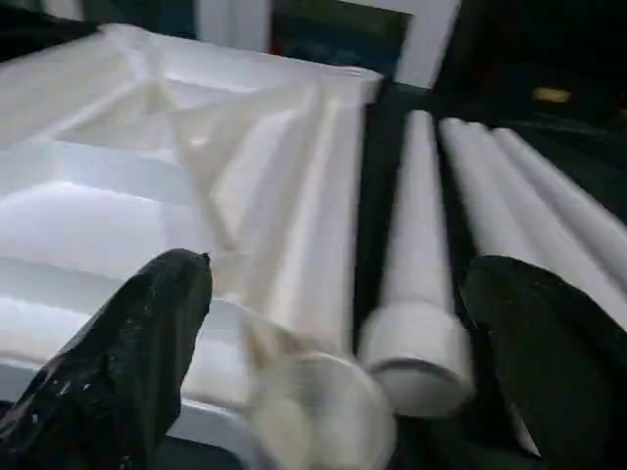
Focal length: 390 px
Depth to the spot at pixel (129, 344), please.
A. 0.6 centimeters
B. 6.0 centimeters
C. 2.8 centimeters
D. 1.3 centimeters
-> B. 6.0 centimeters
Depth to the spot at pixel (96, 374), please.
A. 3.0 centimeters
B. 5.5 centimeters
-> B. 5.5 centimeters
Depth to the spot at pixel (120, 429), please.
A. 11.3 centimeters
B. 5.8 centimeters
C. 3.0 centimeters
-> B. 5.8 centimeters
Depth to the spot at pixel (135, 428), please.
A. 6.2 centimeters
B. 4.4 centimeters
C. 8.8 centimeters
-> A. 6.2 centimeters
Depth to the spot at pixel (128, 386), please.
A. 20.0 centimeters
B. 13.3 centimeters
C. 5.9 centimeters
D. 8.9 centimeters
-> C. 5.9 centimeters
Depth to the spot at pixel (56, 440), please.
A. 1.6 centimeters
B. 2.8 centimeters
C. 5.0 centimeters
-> C. 5.0 centimeters
